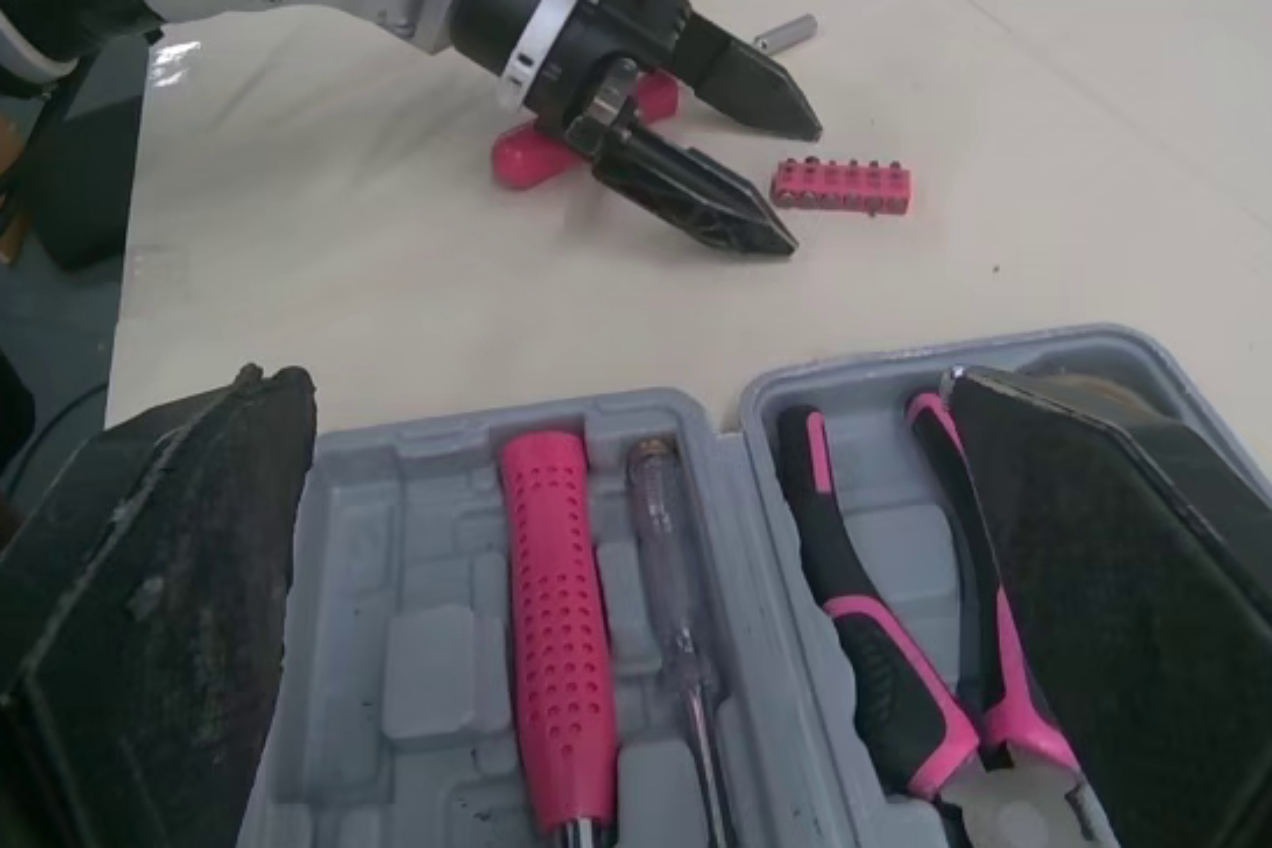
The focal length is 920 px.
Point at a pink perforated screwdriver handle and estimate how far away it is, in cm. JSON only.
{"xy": [567, 702], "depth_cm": 19.9}
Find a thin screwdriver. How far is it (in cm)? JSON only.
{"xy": [653, 471], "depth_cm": 24.5}
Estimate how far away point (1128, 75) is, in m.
0.37
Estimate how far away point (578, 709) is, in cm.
19.8
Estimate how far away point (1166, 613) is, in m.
0.07
